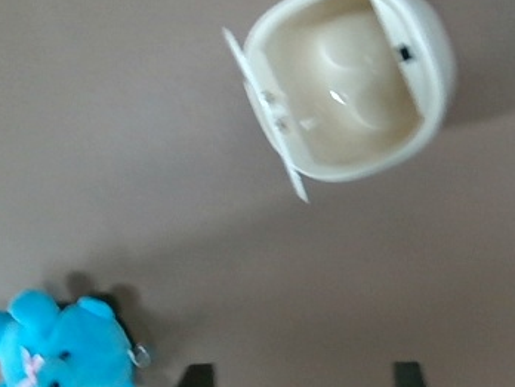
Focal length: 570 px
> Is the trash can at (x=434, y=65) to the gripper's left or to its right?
right
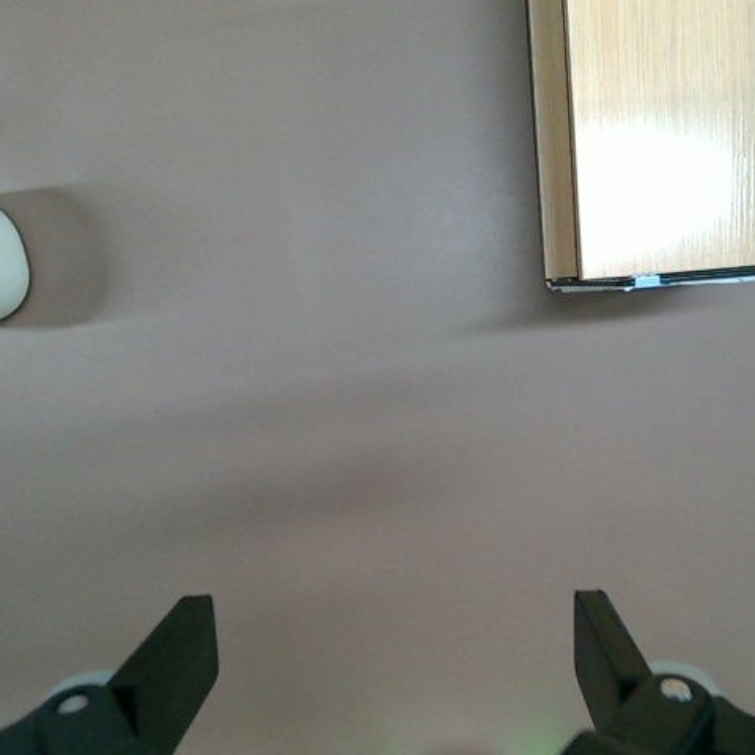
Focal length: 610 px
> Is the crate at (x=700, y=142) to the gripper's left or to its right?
right
